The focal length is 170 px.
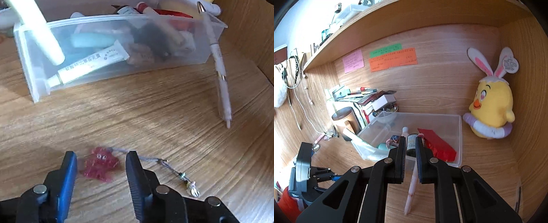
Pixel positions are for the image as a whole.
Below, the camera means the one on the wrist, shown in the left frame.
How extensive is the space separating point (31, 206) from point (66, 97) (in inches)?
4.70

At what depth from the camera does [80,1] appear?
0.739 ft

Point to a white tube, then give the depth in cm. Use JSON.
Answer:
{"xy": [30, 19], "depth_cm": 9.1}

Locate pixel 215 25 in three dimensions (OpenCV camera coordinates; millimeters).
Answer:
(108, -109, 192)

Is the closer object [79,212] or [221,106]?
[79,212]

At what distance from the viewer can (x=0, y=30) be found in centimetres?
20.0

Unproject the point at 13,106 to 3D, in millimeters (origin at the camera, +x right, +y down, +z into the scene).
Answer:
(-117, -6, 137)

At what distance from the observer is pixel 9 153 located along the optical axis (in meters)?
0.110

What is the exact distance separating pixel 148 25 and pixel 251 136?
17.8 cm

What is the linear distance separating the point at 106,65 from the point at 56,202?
135 mm

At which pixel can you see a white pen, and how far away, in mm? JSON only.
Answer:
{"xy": [217, 63], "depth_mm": 171}

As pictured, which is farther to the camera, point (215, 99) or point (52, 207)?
point (215, 99)

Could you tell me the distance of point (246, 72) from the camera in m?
0.296

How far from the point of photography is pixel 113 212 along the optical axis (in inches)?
4.18

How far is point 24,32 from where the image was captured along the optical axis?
9.2 centimetres

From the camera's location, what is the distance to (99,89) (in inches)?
6.88

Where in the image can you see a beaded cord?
(175,172)

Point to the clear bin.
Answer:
(158, 22)

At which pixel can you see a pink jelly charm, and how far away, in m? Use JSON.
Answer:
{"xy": [101, 167], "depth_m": 0.125}

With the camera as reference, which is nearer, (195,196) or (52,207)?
(52,207)

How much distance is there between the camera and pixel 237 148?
0.169m

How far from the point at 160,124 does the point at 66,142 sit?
3.40 inches
